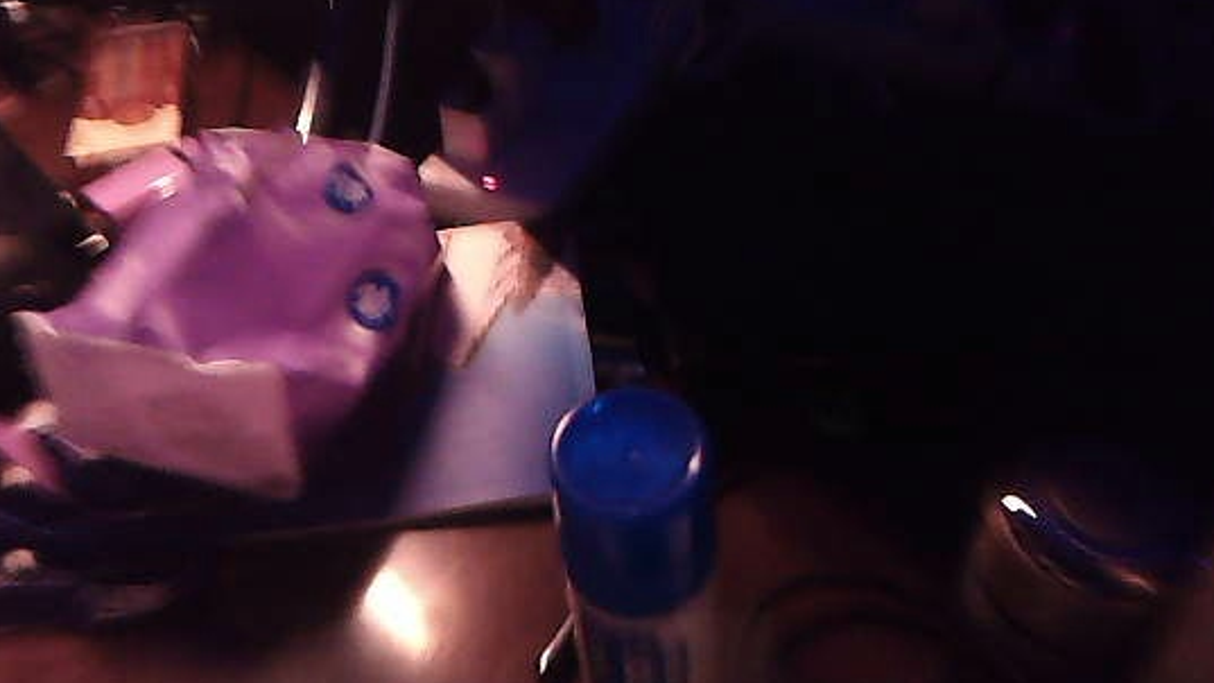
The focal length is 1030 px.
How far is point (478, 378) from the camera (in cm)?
43.3
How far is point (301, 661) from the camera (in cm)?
34.7
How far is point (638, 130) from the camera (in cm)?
58.7
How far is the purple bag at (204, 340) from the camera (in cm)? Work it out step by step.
Actual span ≈ 14.8 cm
Edges: (119, 456), (350, 143)
Span in the image = √((350 - 119)² + (456 - 143)²) = 389 px
Depth = focal length × actual span / span in the image = 1030 × 14.8 / 389 = 39.2 cm
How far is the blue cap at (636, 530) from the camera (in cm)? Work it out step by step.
Actual span ≈ 5.1 cm
Edges: (623, 390), (644, 613)
Span in the image = √((644 - 623)² + (613 - 390)²) = 224 px
Depth = focal length × actual span / span in the image = 1030 × 5.1 / 224 = 23.5 cm
